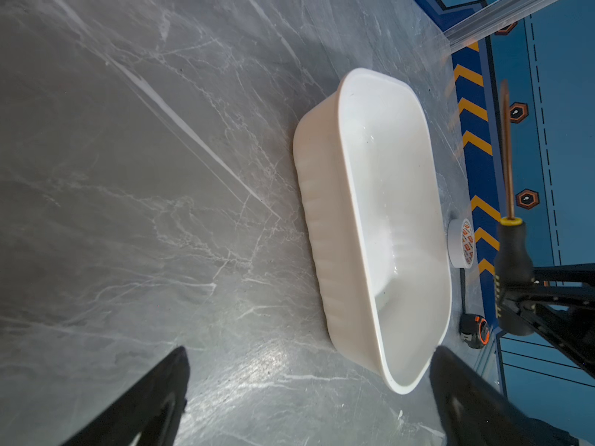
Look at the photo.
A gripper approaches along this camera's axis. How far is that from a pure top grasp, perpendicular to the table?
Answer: 41°
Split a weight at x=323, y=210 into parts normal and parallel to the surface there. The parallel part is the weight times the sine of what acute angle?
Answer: 83°
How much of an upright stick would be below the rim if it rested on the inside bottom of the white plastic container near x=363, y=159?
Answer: 6.4 centimeters
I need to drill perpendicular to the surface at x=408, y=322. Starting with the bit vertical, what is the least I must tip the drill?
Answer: 79°
